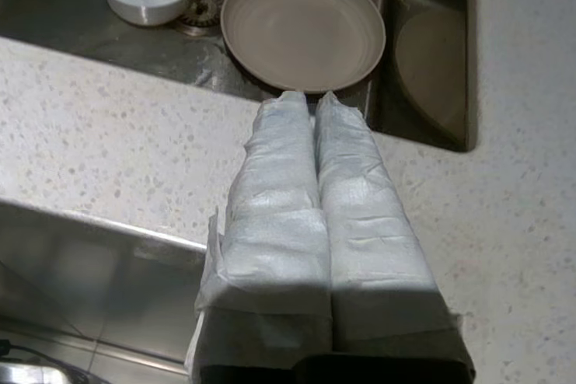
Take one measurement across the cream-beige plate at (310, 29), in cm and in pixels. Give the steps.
Physical size ≈ 19.8 cm
Edge pixels: (222, 18), (385, 40)
Size in pixels = √((385 − 222)² + (40 − 18)²) = 164 px
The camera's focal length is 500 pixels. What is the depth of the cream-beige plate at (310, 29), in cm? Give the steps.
Depth = focal length × physical size ÷ size in pixels = 500 × 19.8 ÷ 164 = 60.4 cm
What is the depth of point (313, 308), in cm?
7.4
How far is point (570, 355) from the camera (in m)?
0.26
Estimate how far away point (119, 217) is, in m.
0.27
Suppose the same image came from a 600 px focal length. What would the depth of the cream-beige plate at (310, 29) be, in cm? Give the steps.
Depth = focal length × physical size ÷ size in pixels = 600 × 19.8 ÷ 164 = 72.4 cm
